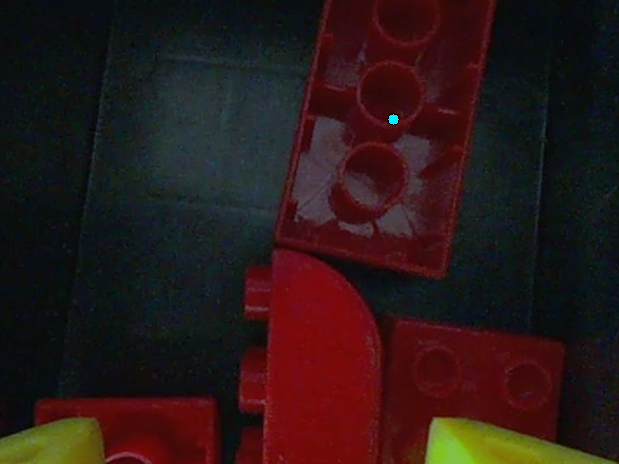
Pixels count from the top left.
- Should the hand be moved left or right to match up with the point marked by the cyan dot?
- right
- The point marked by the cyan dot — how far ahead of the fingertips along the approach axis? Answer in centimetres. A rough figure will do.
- approx. 6 centimetres
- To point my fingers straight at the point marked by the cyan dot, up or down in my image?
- up
